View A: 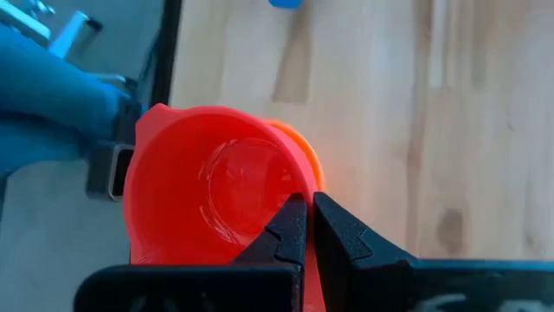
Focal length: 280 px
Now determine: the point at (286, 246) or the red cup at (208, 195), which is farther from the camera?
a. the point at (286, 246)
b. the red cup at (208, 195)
b
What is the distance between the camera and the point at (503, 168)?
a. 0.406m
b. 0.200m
b
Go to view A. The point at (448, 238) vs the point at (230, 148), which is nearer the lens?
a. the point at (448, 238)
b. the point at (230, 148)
b
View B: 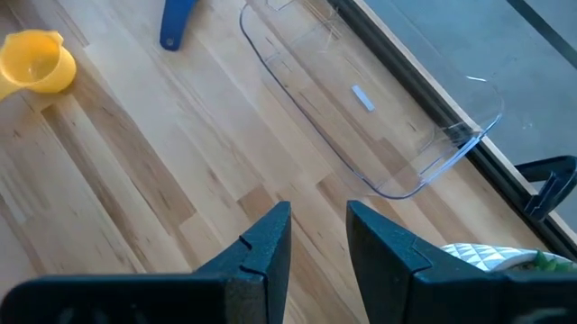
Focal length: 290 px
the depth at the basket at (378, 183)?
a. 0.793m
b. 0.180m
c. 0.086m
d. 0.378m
d
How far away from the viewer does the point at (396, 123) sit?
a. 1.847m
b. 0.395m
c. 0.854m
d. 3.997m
b
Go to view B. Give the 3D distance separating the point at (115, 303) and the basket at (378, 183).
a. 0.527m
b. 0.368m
b
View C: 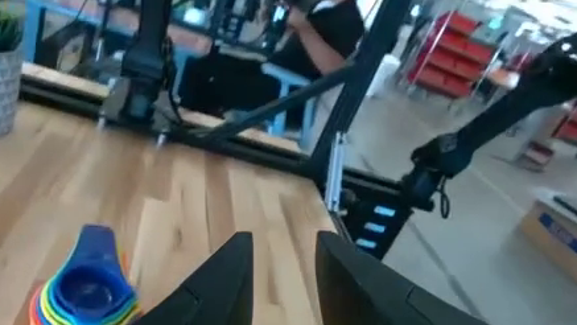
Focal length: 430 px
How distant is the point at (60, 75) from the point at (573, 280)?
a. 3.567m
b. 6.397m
a
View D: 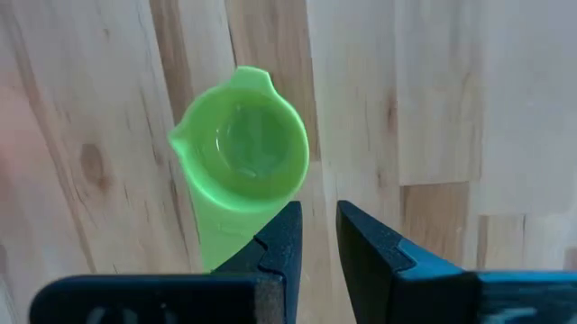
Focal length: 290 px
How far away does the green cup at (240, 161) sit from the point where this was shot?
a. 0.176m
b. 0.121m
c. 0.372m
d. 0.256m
a
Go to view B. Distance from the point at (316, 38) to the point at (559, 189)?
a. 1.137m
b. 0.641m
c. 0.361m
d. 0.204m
c
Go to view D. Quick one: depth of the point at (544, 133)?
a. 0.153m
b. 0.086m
a
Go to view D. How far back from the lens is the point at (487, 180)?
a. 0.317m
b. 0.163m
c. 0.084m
b
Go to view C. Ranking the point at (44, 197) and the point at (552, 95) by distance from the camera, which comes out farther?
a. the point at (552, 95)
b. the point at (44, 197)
a
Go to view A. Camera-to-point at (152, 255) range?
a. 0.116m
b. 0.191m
a
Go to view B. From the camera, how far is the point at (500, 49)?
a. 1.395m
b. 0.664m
a
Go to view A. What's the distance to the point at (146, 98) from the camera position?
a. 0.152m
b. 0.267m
b
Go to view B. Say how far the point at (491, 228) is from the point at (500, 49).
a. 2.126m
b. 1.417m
b
